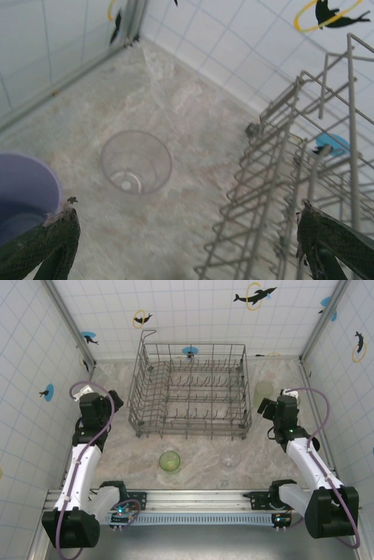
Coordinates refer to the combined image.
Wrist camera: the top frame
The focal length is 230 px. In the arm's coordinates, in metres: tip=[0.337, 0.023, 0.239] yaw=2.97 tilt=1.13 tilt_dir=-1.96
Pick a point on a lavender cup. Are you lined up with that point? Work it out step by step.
Lavender cup: pixel (23, 192)
Going straight down, the gripper lands at: (109, 271)
Error right in the picture ≈ -0.104 m
Error up in the picture ≈ 0.060 m
Picture right, in the arm's axes = (cos(yaw), sin(yaw)) = (cos(2.97), sin(2.97)) = (-0.985, 0.171)
Picture up, in the arm's axes = (-sin(yaw), cos(yaw)) = (-0.171, -0.985)
Move = error right × picture right + error up × picture up = -0.104 × (-0.985, 0.171) + 0.060 × (-0.171, -0.985) = (0.092, -0.077) m
Target = tip + move = (0.337, 0.023) + (0.092, -0.077) = (0.429, -0.054) m
Length of the move = √(0.092² + (-0.077)²) = 0.120 m
Lined up (within 0.02 m)? 0.120 ≥ 0.02, so no
